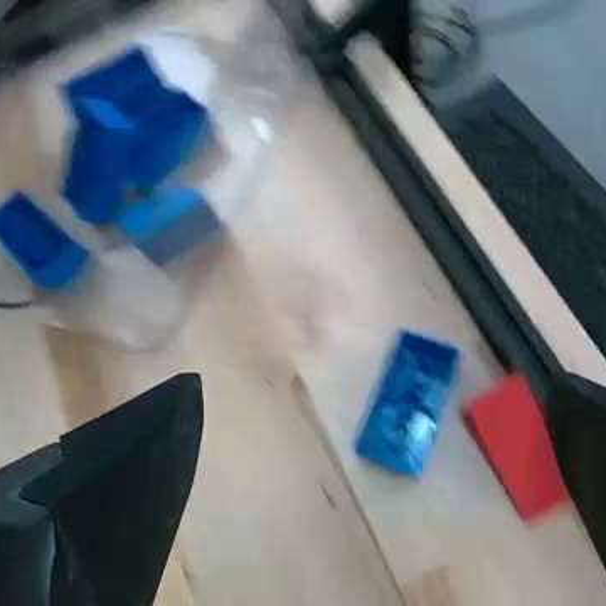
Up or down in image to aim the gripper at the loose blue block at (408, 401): down
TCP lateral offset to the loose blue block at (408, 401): right by 3.0 centimeters
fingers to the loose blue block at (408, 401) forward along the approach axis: 13.0 centimeters
